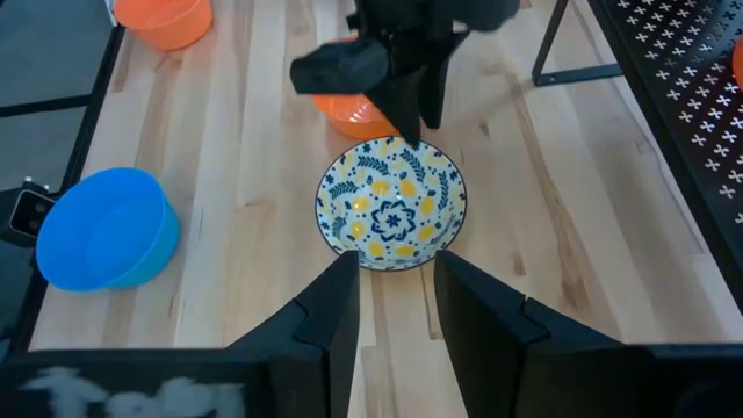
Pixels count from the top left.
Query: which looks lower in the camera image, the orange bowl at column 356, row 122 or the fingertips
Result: The fingertips
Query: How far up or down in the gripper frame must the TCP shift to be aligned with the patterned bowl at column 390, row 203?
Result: 6.4 cm down
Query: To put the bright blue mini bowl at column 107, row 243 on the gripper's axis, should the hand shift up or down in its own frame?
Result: Down
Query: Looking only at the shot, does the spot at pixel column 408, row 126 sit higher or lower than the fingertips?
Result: Higher
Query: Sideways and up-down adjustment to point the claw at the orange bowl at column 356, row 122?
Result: 2.3 cm left, 0.6 cm up
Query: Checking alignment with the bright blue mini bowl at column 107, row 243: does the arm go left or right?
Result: Left
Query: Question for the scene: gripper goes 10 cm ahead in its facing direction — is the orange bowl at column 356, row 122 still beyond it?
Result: Yes
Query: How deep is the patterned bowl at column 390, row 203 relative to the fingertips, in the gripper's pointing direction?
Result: 23.2 cm
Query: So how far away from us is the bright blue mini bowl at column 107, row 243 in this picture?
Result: 37.3 cm
